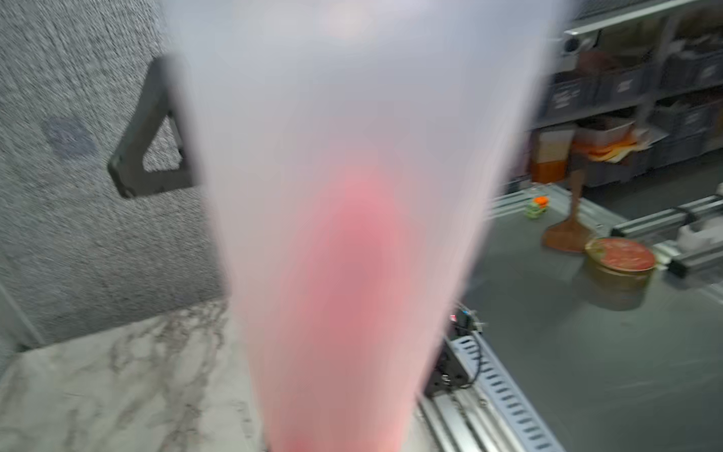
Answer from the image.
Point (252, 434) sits 45.5 centimetres from the camera.
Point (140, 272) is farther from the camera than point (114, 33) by 17.0 centimetres.
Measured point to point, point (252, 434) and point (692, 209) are 89.6 centimetres apart.
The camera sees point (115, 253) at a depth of 66.1 centimetres.
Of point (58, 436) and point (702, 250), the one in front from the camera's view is point (58, 436).
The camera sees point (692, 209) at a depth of 74.4 centimetres.
